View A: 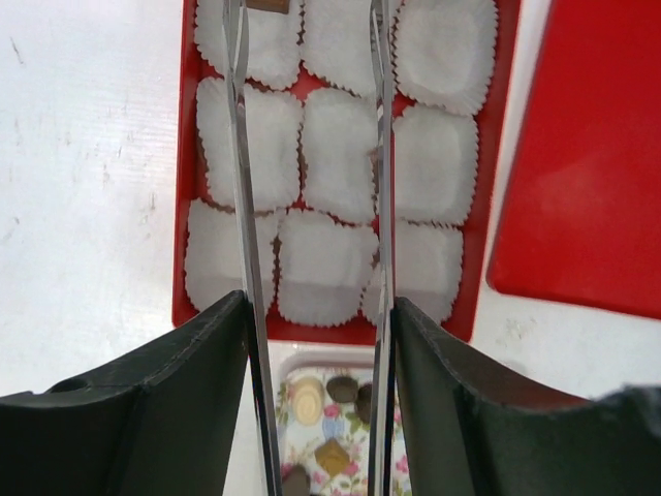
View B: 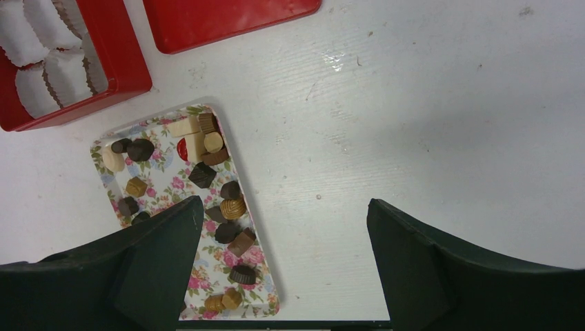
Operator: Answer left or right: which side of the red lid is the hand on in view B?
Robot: right
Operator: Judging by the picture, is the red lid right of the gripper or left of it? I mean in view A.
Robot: right
